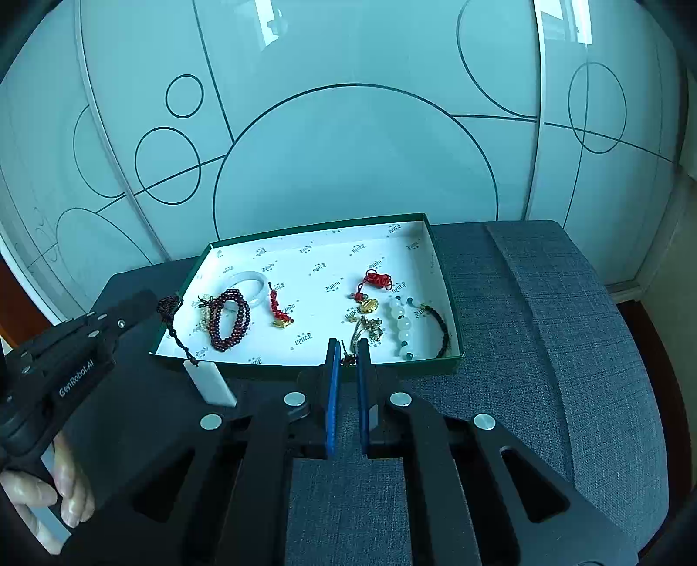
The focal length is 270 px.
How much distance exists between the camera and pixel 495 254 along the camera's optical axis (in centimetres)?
31.1

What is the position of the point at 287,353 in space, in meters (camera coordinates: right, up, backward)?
(-0.062, -0.072, -0.261)

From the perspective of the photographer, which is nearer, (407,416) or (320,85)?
(407,416)

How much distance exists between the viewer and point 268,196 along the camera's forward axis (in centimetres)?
39.4

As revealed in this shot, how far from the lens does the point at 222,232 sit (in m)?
0.444

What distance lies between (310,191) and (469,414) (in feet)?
1.168

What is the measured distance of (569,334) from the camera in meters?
0.210

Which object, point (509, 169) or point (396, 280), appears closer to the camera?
point (396, 280)

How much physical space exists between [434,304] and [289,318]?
156mm

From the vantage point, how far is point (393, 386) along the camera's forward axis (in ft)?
0.282

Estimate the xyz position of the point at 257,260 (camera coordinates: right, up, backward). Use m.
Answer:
(-0.135, 0.032, -0.381)

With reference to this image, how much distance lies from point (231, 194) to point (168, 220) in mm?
161

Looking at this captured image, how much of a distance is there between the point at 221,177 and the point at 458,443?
441mm

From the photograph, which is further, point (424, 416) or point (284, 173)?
point (284, 173)

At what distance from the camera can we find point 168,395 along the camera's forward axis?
236 mm

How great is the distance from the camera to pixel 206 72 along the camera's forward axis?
245mm

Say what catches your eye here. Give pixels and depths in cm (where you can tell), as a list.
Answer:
- white tag (209, 383): 21.4 cm
- white bead bracelet (402, 327)
- dark red bead bracelet (229, 322)
- dark braided cord (174, 335)
- white bangle (250, 287)
- small gold earring (347, 357)

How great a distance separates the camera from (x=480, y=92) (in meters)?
0.264
